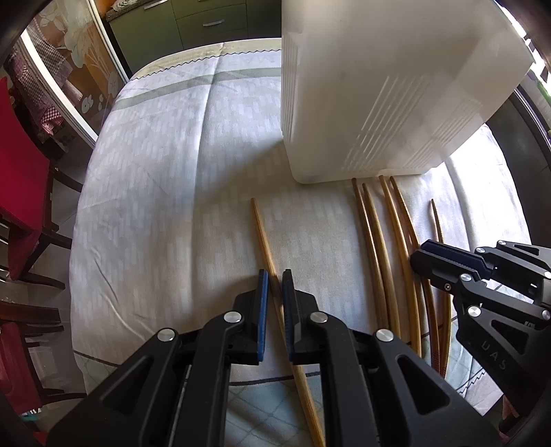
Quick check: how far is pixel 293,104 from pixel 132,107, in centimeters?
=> My estimate is 21.9 cm.
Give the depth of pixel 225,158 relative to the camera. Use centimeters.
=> About 15.6 cm.
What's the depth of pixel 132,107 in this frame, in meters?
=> 0.183 m or so.
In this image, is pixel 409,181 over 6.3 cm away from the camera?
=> yep
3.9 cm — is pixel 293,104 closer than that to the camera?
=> nope
